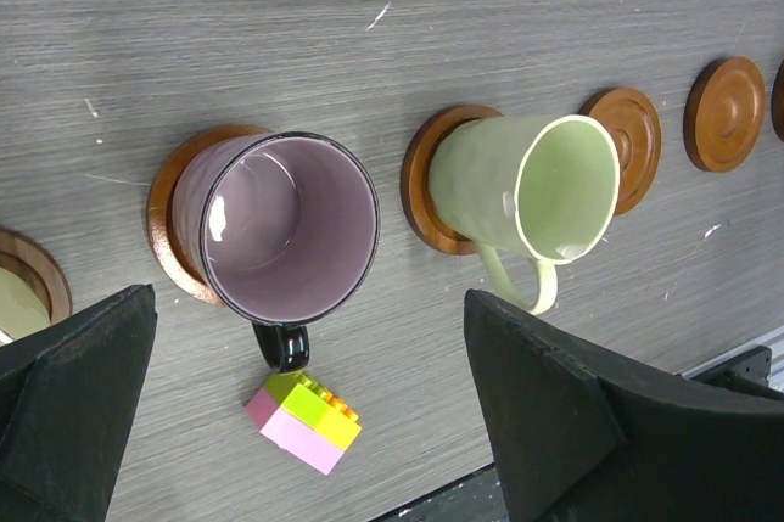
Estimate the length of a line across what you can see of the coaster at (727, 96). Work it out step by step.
Real size ~ 10.8 cm
Opposite edges: (719, 172), (729, 58)
Size in the image = sqrt((729 - 719)**2 + (172 - 58)**2) = 114 px
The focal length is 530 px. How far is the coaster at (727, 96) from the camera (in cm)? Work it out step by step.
Distance from the camera = focal length * real size / size in the image = 530 * 10.8 / 114 = 50.2 cm
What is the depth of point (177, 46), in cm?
29.3
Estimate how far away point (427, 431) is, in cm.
42.5
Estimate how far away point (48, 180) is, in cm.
27.7
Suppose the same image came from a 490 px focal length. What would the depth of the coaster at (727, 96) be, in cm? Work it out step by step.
Distance from the camera = focal length * real size / size in the image = 490 * 10.8 / 114 = 46.4 cm
